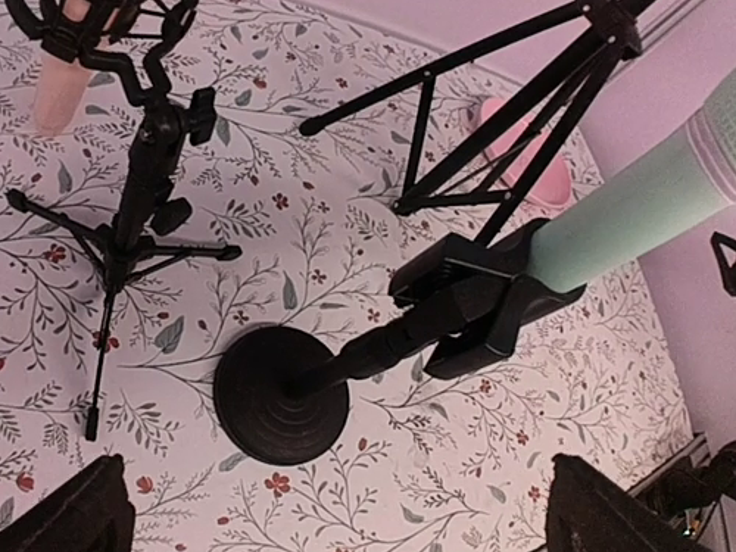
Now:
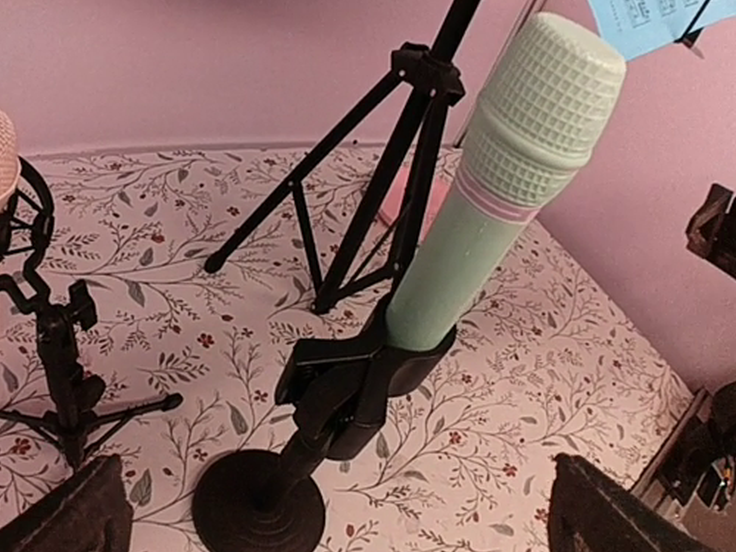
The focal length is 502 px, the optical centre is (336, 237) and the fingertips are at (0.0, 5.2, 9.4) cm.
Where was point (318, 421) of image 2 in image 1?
[438, 329]
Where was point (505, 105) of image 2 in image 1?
out of view
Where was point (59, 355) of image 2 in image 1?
[157, 164]
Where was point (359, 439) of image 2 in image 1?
[479, 363]
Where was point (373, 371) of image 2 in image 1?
[512, 295]
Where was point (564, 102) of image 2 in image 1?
out of view
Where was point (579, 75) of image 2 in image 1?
out of view
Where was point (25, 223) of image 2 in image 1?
[164, 6]
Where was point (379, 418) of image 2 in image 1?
[510, 348]
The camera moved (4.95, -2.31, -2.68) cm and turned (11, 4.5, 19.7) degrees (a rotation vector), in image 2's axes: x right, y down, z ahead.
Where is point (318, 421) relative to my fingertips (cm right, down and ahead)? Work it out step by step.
Match in image 1: (438, 329)
Lens distortion: small
With the camera's turn undone = (438, 329) rotated by (-11, -4.5, -19.7) degrees = (445, 394)
Parallax in x = 445 - 318 = 127 px
Pixels from centre = 445 - 336 = 109 px
Depth = (focal length * move right - pixels from centre * move ahead) / parallax = (502 * 4.95 - 109 * (-2.68)) / 127 = (2484.9 - (-292.12)) / 127 = 2777.02 / 127 = 21.9 cm
Right of the camera ≈ -0.8 cm
Down from the camera ≈ 8.4 cm
Offset = (right, down, depth) - fingertips = (-0.8, 8.4, 21.9) - (0.0, 5.2, 9.4) = (-0.8, 3.2, 12.5) cm
Between the fingers? no
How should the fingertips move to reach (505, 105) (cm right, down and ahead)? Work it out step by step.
Match in image 1: out of view, so can't triangulate
Estimated depth ≈ 15.0 cm
Right of the camera ≈ 5.4 cm
Down from the camera ≈ -4.2 cm
Offset = (right, down, depth) - fingertips = (5.4, -4.2, 15.0) - (0.0, 5.2, 9.4) = (5.4, -9.4, 5.6) cm
Between the fingers? no
